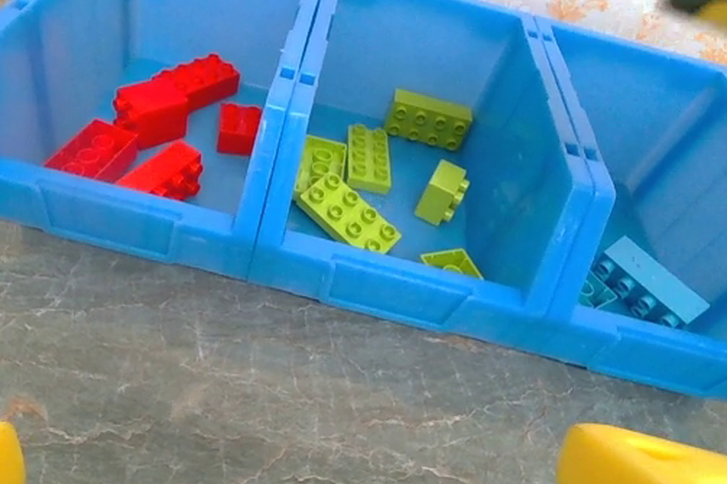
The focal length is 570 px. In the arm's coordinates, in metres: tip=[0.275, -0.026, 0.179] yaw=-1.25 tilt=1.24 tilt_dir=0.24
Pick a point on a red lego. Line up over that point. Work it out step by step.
Red lego: pixel (239, 120)
Going straight down, the gripper lands: below the picture
Error right in the picture ≈ -0.005 m
Error up in the picture ≈ 0.309 m
Picture right, in the arm's axes = (cos(yaw), sin(yaw)) = (cos(-1.25), sin(-1.25)) = (0.315, -0.949)
Picture up, in the arm's axes = (-sin(yaw), cos(yaw)) = (0.949, 0.315)
Move = error right · picture right + error up · picture up = -0.005 · (0.315, -0.949) + 0.309 · (0.949, 0.315) = (0.292, 0.102) m
New position = tip + move = (0.275, -0.026) + (0.292, 0.102) = (0.567, 0.076) m
Length of the move = √(0.292² + 0.102²) = 0.309 m
Lined up to begin with (within 0.02 m)? 0.309 ≥ 0.02, so no
